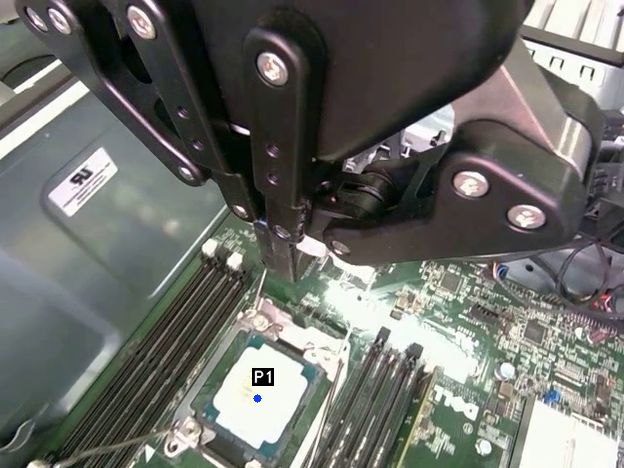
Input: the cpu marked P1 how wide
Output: 4.3 centimetres
